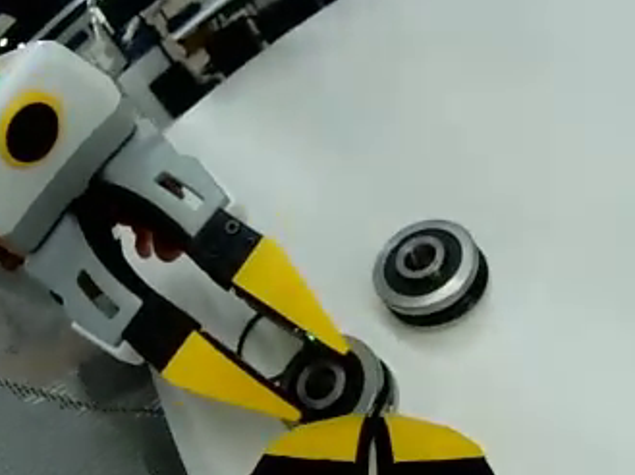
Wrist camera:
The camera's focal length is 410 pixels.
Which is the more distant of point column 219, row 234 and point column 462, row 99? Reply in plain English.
It's point column 462, row 99.
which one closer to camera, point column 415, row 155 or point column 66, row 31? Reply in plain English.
Point column 415, row 155, it seems.
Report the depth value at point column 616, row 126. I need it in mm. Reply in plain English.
Somewhere near 158 mm.
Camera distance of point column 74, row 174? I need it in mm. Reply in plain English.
139 mm.
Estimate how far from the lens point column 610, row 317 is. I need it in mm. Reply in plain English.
Point column 610, row 317 sits about 112 mm away.
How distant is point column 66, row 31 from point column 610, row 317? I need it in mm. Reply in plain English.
Roughly 5918 mm.
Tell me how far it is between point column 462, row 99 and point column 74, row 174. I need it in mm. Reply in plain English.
Close to 221 mm.
